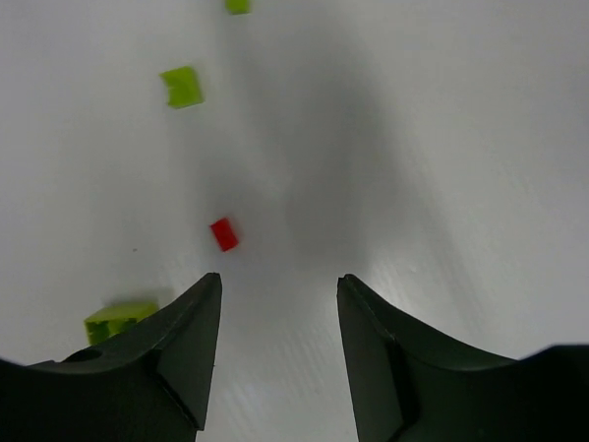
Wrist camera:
If the small yellow-green lego located at (111, 321) were slid straight up to the top edge of the photo, would it still be in the right half?

No

Suppose the tiny yellow-green lego located at (181, 81) moved straight down the image without any sideways drift. Would it end up in the left half of the frame?

Yes

